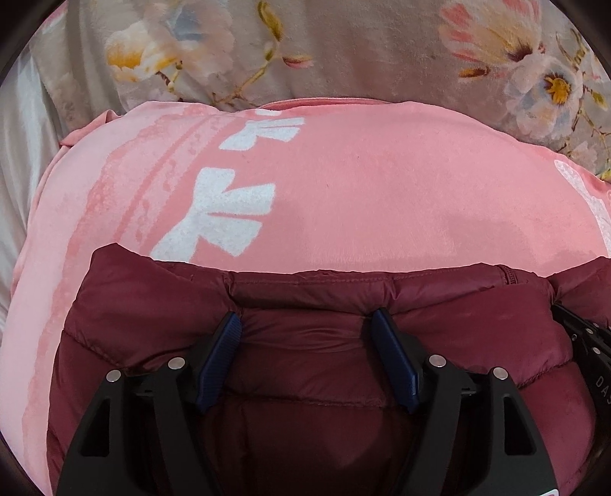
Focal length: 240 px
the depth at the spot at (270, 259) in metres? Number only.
0.168
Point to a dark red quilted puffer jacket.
(313, 359)
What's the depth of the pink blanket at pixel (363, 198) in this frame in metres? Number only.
0.194
